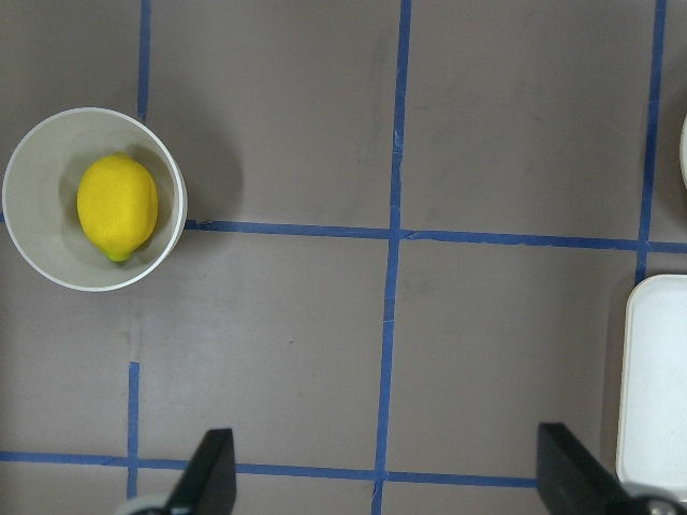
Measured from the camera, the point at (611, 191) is forty-seven centimetres away.
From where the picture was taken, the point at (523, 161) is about forty-seven centimetres away.
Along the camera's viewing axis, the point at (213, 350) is forty-nine centimetres out.
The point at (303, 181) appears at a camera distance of forty-eight centimetres.
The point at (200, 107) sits forty-seven centimetres from the camera.
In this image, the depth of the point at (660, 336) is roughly forty-eight centimetres.
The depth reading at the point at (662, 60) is forty-six centimetres.
